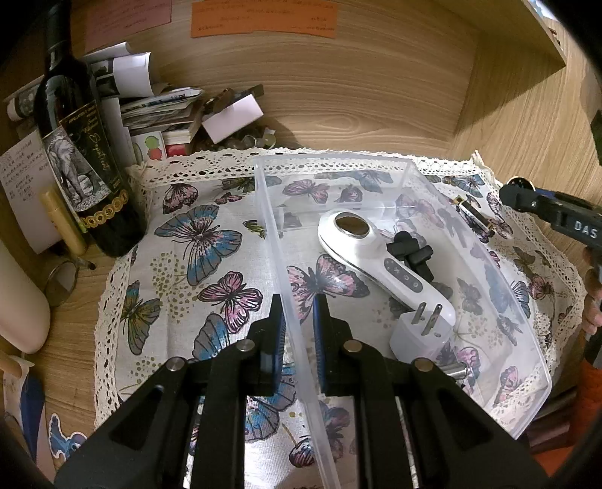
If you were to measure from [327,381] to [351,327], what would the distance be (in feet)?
0.358

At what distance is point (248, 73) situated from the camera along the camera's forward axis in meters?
0.263

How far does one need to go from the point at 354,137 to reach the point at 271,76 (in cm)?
18.3

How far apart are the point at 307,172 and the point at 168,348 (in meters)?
0.185

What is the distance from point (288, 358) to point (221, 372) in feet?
0.308

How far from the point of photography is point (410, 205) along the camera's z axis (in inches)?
10.11

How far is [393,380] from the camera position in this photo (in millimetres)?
64

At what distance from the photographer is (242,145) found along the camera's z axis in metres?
0.262

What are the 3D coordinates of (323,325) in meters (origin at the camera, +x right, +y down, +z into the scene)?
(0.009, 0.034, 0.092)

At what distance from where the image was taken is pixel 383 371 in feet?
0.207

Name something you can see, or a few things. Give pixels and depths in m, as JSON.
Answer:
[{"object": "plug", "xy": [421, 331], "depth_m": 0.141}]

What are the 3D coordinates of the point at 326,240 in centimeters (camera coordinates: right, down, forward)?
(2.1, -0.2, 19.2)

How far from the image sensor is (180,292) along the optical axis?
0.570 ft

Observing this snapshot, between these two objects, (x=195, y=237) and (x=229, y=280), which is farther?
(x=195, y=237)

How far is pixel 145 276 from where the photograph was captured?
18.0cm

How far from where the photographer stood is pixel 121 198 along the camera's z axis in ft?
0.576

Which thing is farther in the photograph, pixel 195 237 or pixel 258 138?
pixel 258 138

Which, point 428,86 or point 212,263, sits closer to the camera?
point 212,263
